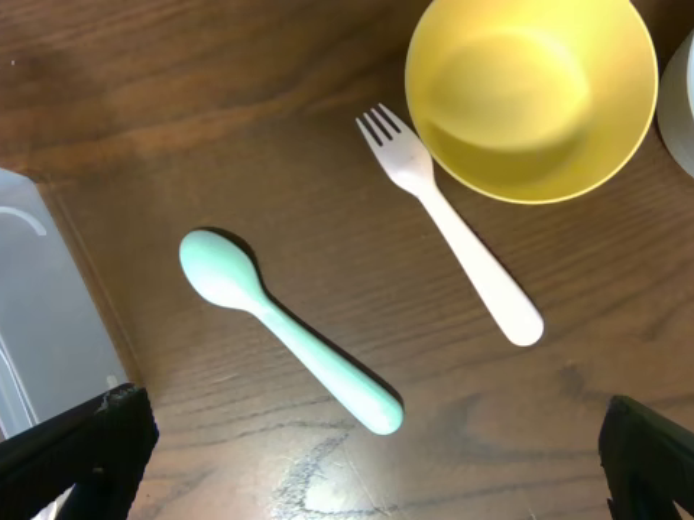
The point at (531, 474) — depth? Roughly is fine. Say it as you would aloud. twenty-six centimetres
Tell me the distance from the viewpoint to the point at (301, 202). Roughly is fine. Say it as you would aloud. twenty-seven centimetres
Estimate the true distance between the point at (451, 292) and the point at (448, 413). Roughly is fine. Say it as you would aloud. seven centimetres
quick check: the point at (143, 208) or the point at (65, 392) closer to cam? the point at (65, 392)
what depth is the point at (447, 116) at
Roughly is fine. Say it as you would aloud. twenty-six centimetres
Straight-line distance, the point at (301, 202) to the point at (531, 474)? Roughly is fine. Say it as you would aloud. twenty centimetres
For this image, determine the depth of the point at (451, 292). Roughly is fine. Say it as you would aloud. twenty-six centimetres
